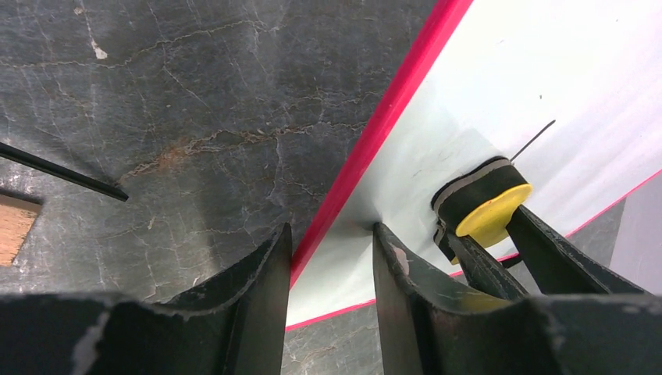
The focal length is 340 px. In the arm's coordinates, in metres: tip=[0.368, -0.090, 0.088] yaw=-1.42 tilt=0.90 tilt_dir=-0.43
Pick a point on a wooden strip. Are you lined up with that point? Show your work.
Wooden strip: pixel (19, 211)
Going straight down, the gripper lands at: (331, 230)
Error right in the picture ≈ -0.110 m
Error up in the picture ≈ 0.012 m
Picture right, in the arm's axes = (cos(yaw), sin(yaw)) = (cos(-1.42), sin(-1.42)) = (0.150, -0.989)
Picture up, in the arm's axes = (-sin(yaw), cos(yaw)) = (0.989, 0.150)
Move = error right * picture right + error up * picture up = -0.110 * (0.150, -0.989) + 0.012 * (0.989, 0.150) = (-0.005, 0.111) m
New position = tip + move = (0.368, -0.090) + (-0.005, 0.111) = (0.363, 0.021) m
Distance to move = sqrt((-0.005)^2 + 0.111^2) = 0.111 m
Lined up (within 0.02 m)? 0.111 >= 0.02, so no
